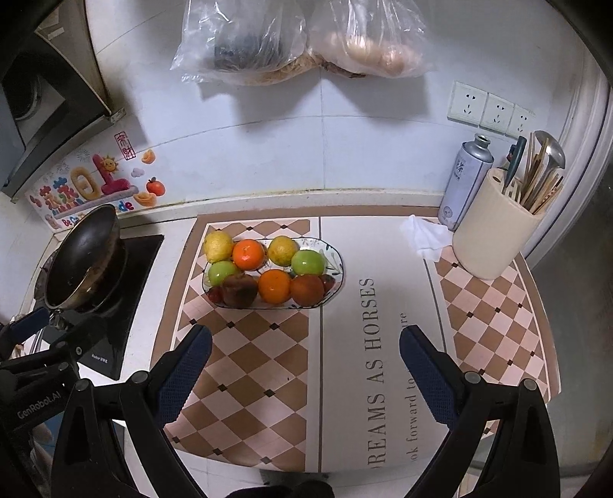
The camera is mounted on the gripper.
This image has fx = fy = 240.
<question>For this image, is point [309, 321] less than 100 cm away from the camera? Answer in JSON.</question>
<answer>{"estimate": true}</answer>
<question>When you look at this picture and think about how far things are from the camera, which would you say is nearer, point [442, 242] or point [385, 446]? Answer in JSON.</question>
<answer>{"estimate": "point [385, 446]"}</answer>
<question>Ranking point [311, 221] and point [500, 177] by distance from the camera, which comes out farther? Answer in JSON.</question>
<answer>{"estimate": "point [311, 221]"}</answer>
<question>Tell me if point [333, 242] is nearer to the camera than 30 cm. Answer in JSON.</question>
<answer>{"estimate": false}</answer>
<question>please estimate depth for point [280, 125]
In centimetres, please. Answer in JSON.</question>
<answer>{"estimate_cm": 41.1}</answer>
